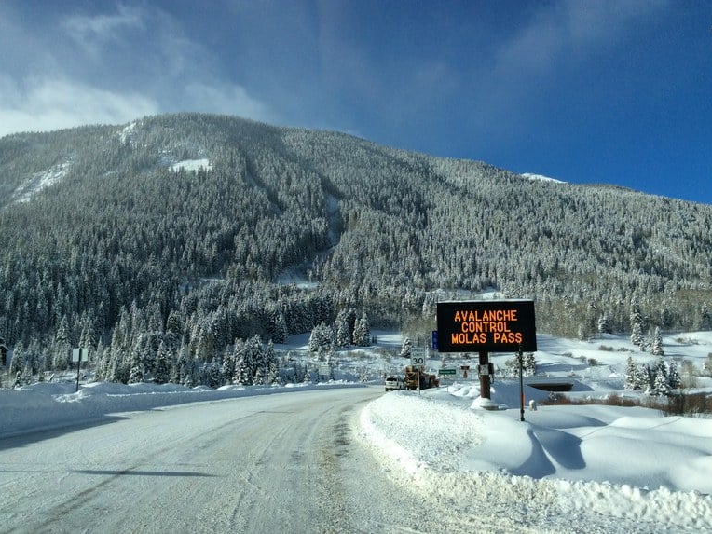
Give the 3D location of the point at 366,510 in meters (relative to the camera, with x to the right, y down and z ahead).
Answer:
(0.15, 3.46, 6.66)

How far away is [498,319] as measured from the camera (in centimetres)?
2145

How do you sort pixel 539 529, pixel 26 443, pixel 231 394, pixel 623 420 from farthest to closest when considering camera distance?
pixel 231 394 → pixel 623 420 → pixel 26 443 → pixel 539 529

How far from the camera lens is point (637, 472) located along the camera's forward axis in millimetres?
8204

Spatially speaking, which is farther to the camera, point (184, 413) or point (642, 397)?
point (642, 397)

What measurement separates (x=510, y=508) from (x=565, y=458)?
3.06 m

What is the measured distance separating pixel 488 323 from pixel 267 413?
10799 millimetres

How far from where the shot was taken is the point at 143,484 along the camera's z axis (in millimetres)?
7718

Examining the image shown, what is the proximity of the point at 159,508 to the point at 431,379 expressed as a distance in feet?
152

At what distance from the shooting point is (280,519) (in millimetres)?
6190

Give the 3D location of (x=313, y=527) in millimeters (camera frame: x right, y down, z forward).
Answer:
(-533, 3299, 5917)

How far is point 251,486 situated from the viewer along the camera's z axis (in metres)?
7.82

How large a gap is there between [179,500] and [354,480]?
3.01 meters

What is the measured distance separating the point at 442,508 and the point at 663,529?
2733mm

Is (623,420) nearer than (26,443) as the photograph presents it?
No

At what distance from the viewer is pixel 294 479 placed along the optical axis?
27.5 ft

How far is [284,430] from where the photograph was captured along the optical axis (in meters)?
15.1

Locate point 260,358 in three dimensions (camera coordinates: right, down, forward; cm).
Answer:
(-1518, 1465, 7473)

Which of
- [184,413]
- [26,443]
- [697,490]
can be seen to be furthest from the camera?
[184,413]

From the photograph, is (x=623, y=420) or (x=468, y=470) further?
(x=623, y=420)

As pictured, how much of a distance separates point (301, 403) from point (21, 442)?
59.3ft

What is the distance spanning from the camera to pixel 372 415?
58.2 ft

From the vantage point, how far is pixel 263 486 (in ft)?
25.5
